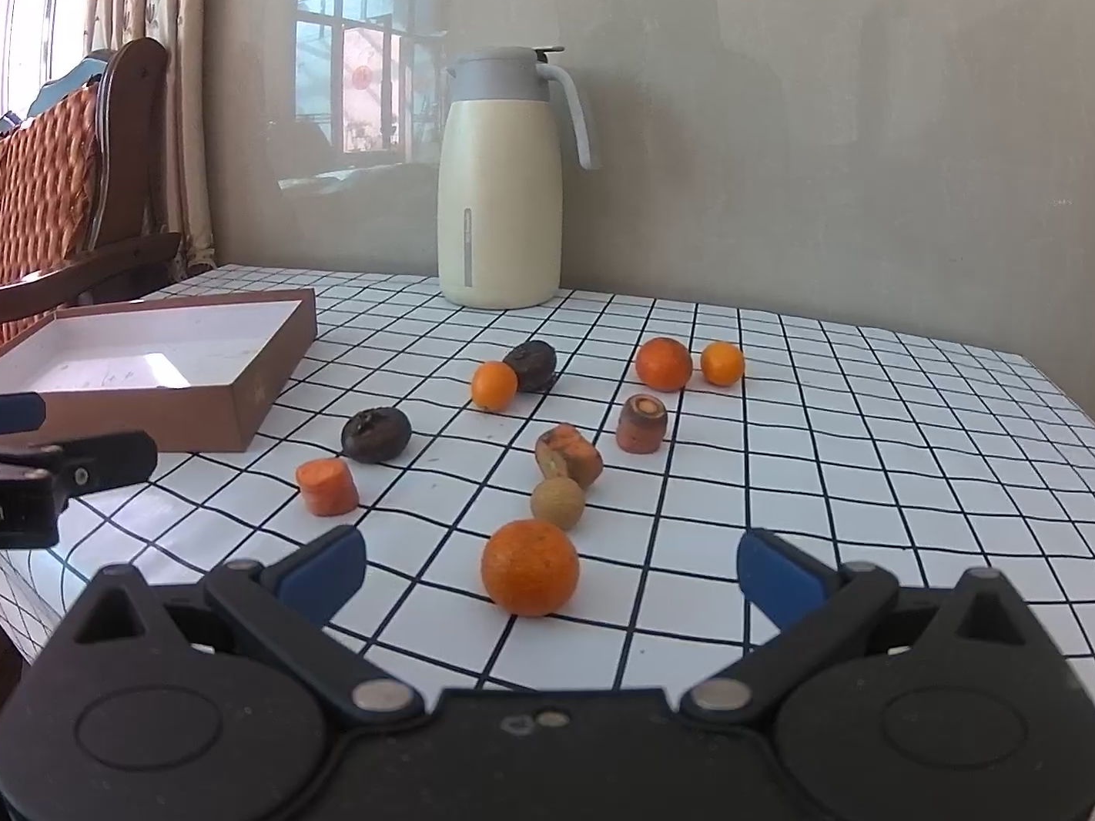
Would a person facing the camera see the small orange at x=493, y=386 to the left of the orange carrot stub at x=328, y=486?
yes

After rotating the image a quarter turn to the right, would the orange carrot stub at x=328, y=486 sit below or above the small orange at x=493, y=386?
above

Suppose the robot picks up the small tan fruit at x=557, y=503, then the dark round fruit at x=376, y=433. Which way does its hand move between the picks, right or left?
left

